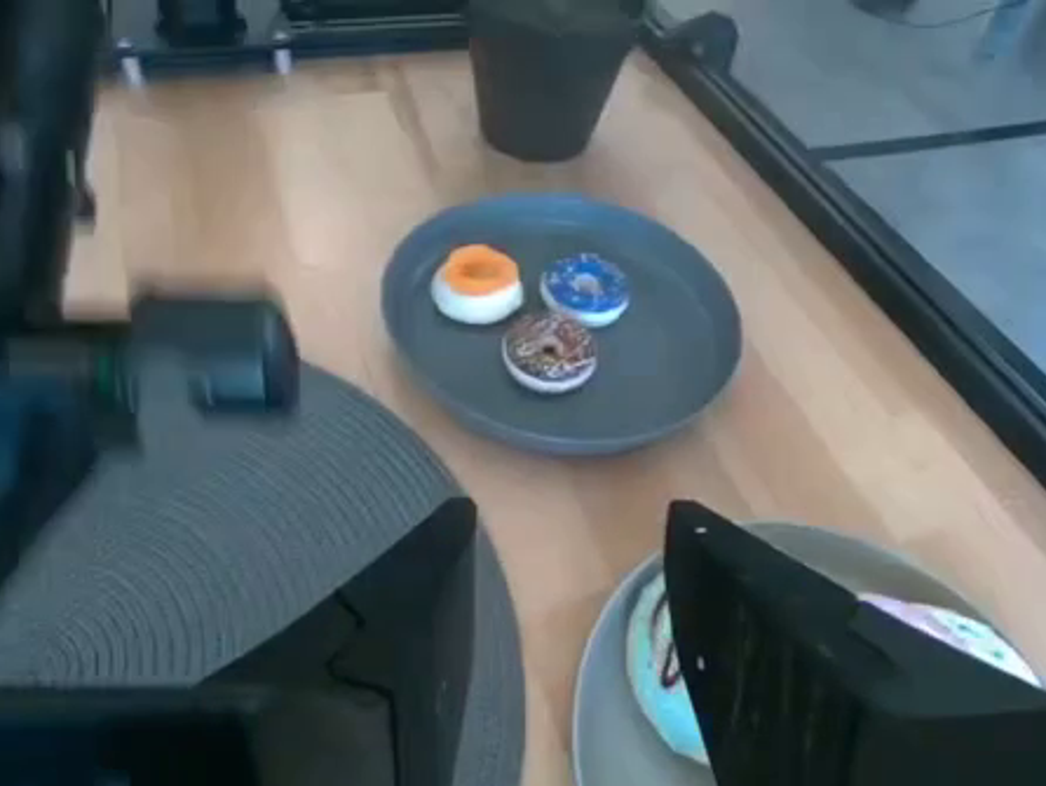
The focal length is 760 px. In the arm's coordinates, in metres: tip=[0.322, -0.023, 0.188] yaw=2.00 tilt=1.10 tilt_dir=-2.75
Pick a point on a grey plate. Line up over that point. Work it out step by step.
Grey plate: pixel (671, 348)
Going straight down, the gripper lands: below the image
Offset right in the image ~ 0.092 m
Offset up in the image ~ 0.254 m
Image right, in the arm's axes = (cos(yaw), sin(yaw)) = (cos(2.00), sin(2.00)) = (-0.416, 0.909)
Image up, in the arm's axes = (-sin(yaw), cos(yaw)) = (-0.909, -0.416)
Move = offset right * image right + offset up * image up = 0.092 * (-0.416, 0.909) + 0.254 * (-0.909, -0.416) = (-0.269, -0.022) m
Goal = tip + move = (0.322, -0.023) + (-0.269, -0.022) = (0.053, -0.045) m
Length of the move = sqrt((-0.269)**2 + (-0.022)**2) = 0.270 m
Lined up before moving (within 0.02 m)? 0.270 >= 0.02, so no
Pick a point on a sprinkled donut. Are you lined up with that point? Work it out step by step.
Sprinkled donut: pixel (545, 343)
Going straight down, the gripper lands: below the image
Offset right in the image ~ 0.019 m
Offset up in the image ~ 0.234 m
Image right, in the arm's axes = (cos(yaw), sin(yaw)) = (cos(2.00), sin(2.00)) = (-0.416, 0.909)
Image up, in the arm's axes = (-sin(yaw), cos(yaw)) = (-0.909, -0.416)
Move = offset right * image right + offset up * image up = 0.019 * (-0.416, 0.909) + 0.234 * (-0.909, -0.416) = (-0.221, -0.080) m
Goal = tip + move = (0.322, -0.023) + (-0.221, -0.080) = (0.101, -0.103) m
Length of the move = sqrt((-0.221)**2 + (-0.080)**2) = 0.235 m
Lined up (within 0.02 m)? 0.235 >= 0.02, so no
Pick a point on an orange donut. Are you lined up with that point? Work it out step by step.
Orange donut: pixel (477, 270)
Going straight down, the gripper lands: below the image
Offset right in the image ~ -0.017 m
Offset up in the image ~ 0.282 m
Image right, in the arm's axes = (cos(yaw), sin(yaw)) = (cos(2.00), sin(2.00)) = (-0.416, 0.909)
Image up, in the arm's axes = (-sin(yaw), cos(yaw)) = (-0.909, -0.416)
Move = offset right * image right + offset up * image up = -0.017 * (-0.416, 0.909) + 0.282 * (-0.909, -0.416) = (-0.249, -0.133) m
Goal = tip + move = (0.322, -0.023) + (-0.249, -0.133) = (0.073, -0.156) m
Length of the move = sqrt((-0.249)**2 + (-0.133)**2) = 0.282 m
Lined up (within 0.02 m)? 0.282 >= 0.02, so no
